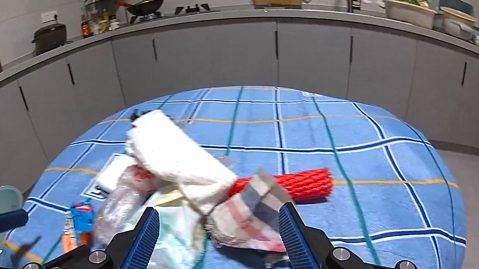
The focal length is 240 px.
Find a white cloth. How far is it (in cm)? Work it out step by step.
Position in the image: (161, 148)
Edge pixels: (133, 123), (223, 199)
Size in the image = sqrt((223 - 133)**2 + (199 - 123)**2) = 118 px
Physical size ~ 11.1 cm
Depth = focal length * physical size / size in the image = 240 * 11.1 / 118 = 22.6 cm
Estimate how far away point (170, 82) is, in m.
1.661
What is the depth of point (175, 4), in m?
1.840
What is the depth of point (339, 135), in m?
0.332
